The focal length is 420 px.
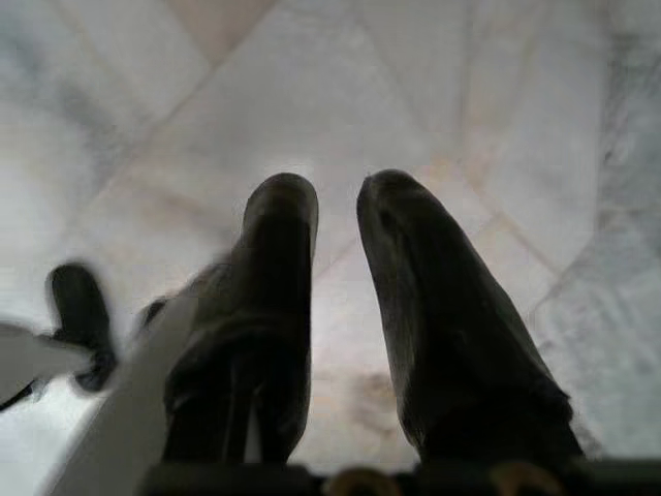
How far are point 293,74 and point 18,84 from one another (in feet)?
1.292

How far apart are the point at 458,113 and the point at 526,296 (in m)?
0.336

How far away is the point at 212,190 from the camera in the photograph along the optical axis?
628 millimetres

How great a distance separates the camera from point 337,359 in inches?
26.21

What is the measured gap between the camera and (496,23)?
679 mm

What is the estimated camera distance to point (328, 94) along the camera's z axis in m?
0.646

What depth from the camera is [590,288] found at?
0.738 m

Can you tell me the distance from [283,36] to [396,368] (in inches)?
25.64

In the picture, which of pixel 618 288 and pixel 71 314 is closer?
pixel 71 314

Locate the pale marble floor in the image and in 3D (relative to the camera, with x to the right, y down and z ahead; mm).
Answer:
[496, 123], at (264, -189, 677)

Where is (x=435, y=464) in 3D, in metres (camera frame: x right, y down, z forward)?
(0.015, 0.033, 0.062)

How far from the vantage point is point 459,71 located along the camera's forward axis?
0.670 metres

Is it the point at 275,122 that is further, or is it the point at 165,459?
the point at 275,122

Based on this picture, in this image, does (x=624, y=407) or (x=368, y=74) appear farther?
(x=624, y=407)

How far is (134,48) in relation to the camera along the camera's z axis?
2.022 feet

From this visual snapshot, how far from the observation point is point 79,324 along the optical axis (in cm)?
57.0

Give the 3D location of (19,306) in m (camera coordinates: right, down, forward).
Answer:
(-0.454, 0.095, 0.607)

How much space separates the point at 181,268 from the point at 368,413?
14.83 inches
